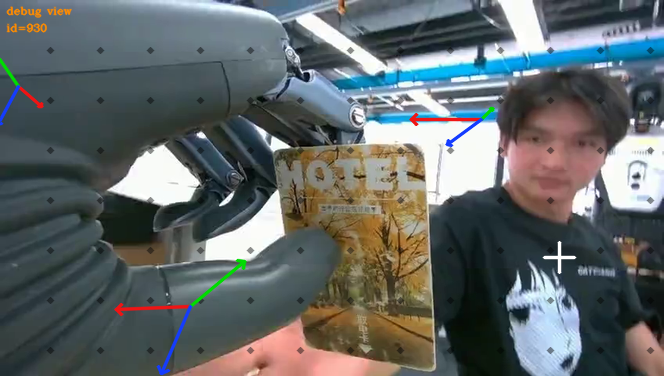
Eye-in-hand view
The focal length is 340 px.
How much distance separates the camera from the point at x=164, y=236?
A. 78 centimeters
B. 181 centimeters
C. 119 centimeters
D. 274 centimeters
A
